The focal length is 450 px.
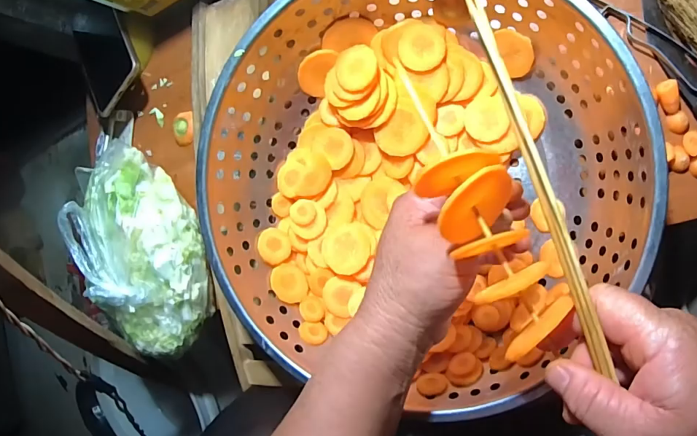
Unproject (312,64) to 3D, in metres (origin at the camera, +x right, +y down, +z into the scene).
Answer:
(-0.035, -0.126, 0.362)

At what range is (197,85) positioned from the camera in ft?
1.42

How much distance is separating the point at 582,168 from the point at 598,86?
6.9 centimetres

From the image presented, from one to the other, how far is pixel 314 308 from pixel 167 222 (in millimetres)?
172

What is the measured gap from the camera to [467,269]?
24.8 centimetres

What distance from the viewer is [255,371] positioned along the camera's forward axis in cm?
45.2

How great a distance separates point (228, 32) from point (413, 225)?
1.006 ft

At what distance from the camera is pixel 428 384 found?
331 mm

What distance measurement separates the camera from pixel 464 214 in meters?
0.22

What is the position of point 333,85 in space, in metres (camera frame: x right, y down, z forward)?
(-0.016, -0.107, 0.360)

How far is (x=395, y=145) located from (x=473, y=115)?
0.222 ft

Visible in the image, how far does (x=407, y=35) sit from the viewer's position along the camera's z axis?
0.34 meters

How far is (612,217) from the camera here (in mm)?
286

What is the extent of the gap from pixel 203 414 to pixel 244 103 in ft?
1.32

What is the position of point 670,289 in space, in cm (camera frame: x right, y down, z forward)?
(43.3, 10.5, 49.5)

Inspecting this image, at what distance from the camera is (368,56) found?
13.40 inches

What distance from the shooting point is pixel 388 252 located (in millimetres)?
256

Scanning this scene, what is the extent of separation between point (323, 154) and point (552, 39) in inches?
8.25
